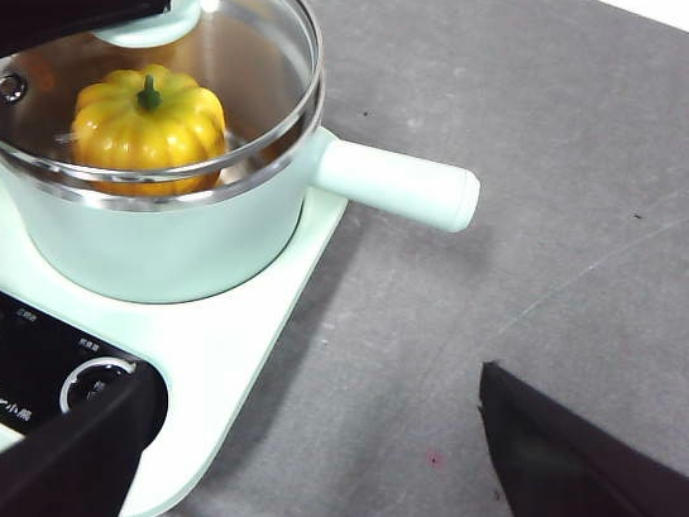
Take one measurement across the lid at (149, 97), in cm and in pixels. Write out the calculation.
Actual size ≈ 15.1 cm
Opposite edges: (27, 169), (306, 6)
Size in the image = √((306 − 27)² + (169 − 6)²) = 323 px
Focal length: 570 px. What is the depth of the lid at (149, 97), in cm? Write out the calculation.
Depth = focal length × actual size ÷ size in the image = 570 × 15.1 ÷ 323 = 26.6 cm
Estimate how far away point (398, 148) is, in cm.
45.3
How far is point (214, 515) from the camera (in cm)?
28.9
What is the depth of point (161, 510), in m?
0.244
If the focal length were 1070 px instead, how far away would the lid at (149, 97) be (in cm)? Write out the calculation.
Depth = focal length × actual size ÷ size in the image = 1070 × 15.1 ÷ 323 = 50.0 cm
